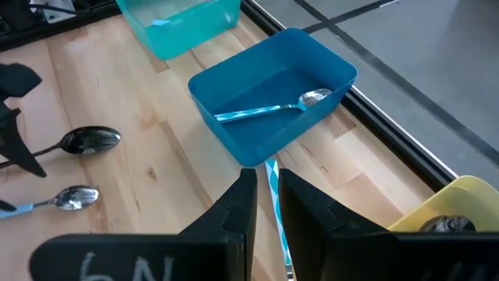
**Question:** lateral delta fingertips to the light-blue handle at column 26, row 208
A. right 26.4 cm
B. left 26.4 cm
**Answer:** B

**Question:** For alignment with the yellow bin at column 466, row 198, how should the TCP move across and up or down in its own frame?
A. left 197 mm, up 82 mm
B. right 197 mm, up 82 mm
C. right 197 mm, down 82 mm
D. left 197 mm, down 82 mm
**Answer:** C

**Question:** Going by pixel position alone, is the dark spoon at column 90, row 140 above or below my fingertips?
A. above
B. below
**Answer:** A

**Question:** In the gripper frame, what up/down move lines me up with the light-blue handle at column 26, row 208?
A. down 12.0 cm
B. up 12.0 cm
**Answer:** A

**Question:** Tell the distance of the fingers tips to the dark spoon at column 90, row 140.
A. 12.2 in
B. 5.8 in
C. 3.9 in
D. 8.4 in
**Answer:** A

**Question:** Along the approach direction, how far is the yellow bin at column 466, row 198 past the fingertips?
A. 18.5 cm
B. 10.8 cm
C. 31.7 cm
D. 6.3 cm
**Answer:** B

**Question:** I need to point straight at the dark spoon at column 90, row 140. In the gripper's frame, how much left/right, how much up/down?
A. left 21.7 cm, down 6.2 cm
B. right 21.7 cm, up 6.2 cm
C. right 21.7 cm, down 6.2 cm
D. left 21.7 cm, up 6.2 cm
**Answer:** A

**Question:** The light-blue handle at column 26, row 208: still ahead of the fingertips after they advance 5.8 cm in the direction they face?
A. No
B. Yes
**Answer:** B

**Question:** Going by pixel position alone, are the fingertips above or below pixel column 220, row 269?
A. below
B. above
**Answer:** B

